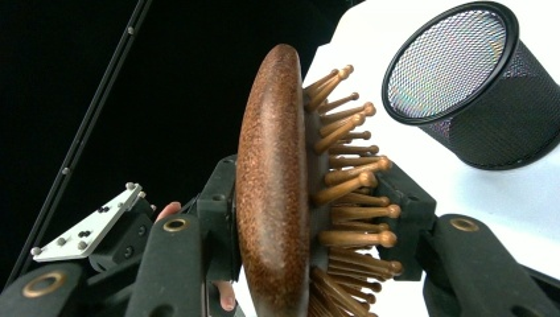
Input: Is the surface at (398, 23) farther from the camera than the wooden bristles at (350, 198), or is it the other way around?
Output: The surface at (398, 23)
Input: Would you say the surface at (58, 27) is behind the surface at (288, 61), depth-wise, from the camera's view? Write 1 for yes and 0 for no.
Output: 1
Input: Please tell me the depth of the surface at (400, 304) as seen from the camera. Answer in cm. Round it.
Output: 25 cm
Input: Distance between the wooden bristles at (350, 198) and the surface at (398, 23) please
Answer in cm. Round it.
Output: 41 cm
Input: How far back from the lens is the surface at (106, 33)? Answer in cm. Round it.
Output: 100 cm
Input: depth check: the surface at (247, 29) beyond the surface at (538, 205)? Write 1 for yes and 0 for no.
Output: 1
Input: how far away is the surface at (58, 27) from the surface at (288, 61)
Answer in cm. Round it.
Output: 119 cm
